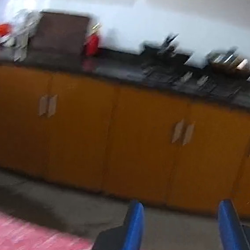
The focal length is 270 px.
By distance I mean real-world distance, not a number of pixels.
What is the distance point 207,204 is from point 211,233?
0.180 meters

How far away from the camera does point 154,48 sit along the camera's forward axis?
146.1cm

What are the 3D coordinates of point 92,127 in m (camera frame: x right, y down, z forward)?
(-0.176, 0.009, 1.464)

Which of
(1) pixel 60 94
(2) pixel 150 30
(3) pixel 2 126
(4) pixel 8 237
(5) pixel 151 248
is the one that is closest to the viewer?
(4) pixel 8 237

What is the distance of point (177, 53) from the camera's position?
1.435 m

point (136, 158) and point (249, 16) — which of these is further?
point (249, 16)

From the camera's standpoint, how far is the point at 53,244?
411 millimetres

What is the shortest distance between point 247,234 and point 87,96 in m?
1.376

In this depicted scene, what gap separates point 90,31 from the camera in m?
1.871

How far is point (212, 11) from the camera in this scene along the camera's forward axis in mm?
1694

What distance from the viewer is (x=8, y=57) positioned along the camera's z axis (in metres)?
1.483

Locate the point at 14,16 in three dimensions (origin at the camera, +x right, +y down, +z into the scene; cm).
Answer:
(-93.0, -87.4, 195.3)

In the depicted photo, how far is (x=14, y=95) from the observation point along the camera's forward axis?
149.2cm

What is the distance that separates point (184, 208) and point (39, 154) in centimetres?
92.7

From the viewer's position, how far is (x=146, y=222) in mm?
1460

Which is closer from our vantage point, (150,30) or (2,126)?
(2,126)

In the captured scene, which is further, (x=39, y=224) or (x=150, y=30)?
(x=150, y=30)

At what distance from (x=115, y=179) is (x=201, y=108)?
63.3 centimetres

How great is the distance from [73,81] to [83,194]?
0.694 m

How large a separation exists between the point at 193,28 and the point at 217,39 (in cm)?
17.9

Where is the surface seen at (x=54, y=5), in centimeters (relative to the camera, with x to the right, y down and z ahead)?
(-57.2, -90.3, 188.0)

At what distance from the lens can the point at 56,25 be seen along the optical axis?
72.69 inches

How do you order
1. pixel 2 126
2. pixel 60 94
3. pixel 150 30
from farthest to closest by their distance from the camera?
1. pixel 150 30
2. pixel 2 126
3. pixel 60 94
